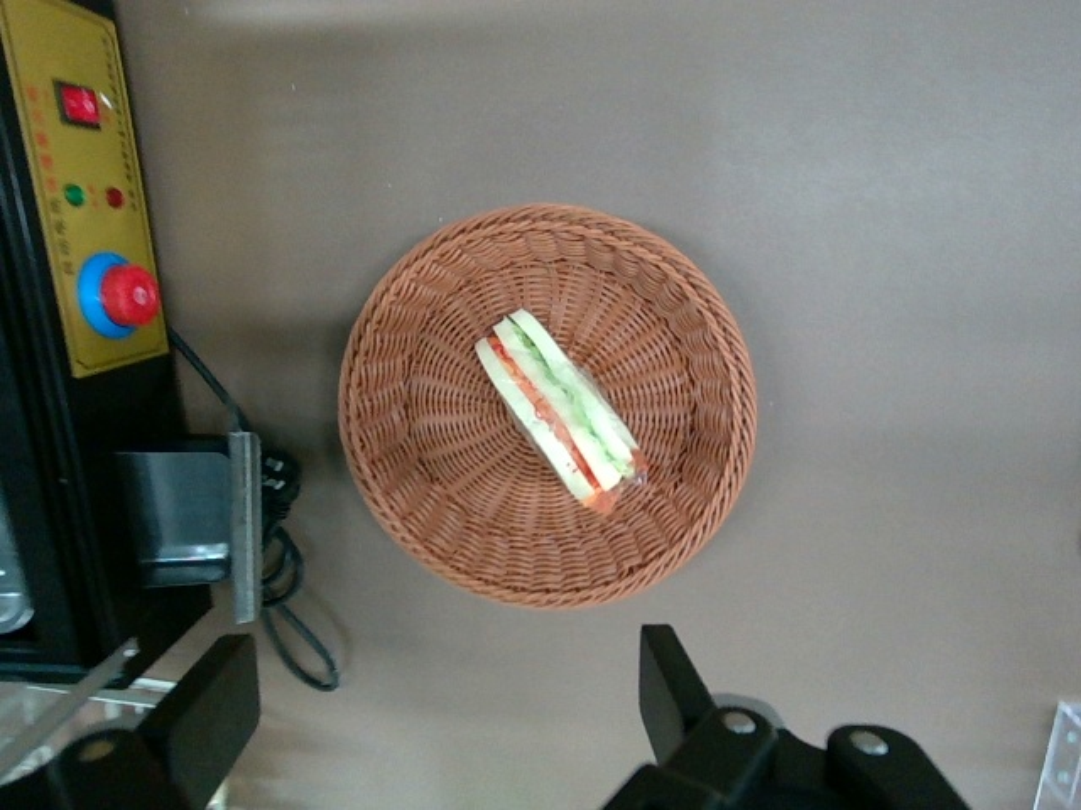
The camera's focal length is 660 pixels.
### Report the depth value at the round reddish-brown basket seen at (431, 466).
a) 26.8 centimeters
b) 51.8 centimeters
b

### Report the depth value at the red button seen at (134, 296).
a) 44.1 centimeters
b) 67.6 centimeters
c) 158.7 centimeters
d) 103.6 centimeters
a

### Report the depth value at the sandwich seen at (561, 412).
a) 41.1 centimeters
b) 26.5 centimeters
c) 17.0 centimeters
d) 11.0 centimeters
a

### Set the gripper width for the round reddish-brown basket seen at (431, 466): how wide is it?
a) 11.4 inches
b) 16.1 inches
a

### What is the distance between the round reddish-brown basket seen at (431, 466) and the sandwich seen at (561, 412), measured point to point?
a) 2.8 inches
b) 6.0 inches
b

